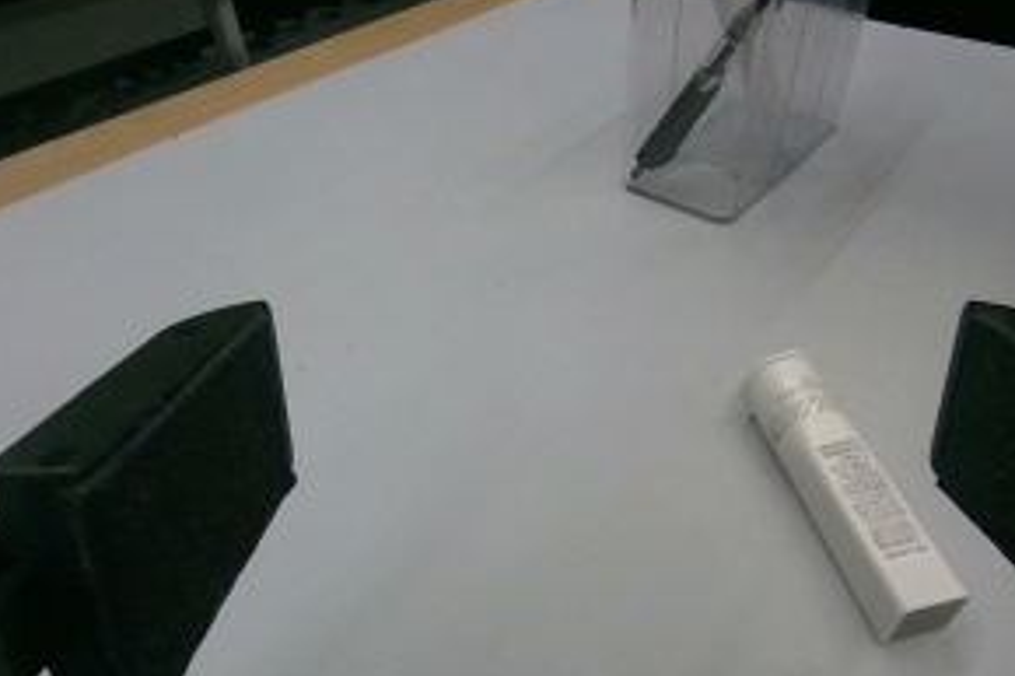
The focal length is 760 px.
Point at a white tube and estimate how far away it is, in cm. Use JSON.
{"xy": [887, 558], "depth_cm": 19.4}
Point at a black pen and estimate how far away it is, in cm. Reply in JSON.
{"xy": [663, 145], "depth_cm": 34.0}
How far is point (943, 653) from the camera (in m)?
0.195
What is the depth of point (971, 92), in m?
0.440
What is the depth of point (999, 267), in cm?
31.7
